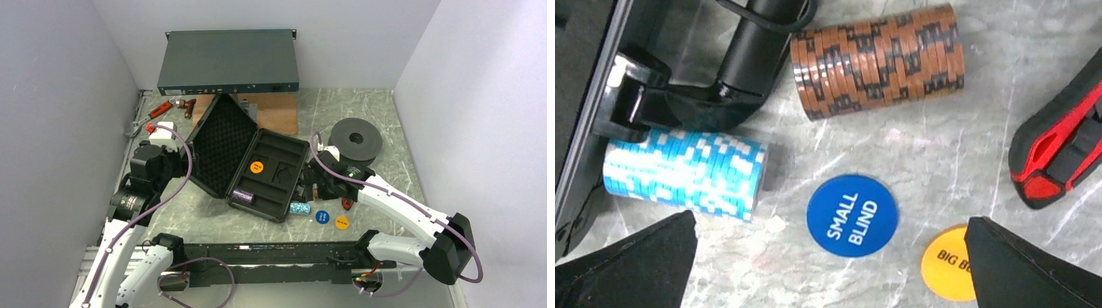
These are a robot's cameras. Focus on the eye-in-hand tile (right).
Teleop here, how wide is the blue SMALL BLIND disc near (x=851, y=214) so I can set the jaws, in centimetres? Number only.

5.0

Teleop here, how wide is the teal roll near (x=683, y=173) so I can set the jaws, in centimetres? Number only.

3.5

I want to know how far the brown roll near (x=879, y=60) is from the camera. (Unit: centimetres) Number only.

18.6

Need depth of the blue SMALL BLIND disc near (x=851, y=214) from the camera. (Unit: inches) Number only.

9.9

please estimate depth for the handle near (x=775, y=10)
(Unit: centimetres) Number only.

19.5

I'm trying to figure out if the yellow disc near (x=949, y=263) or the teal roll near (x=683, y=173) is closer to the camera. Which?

teal roll

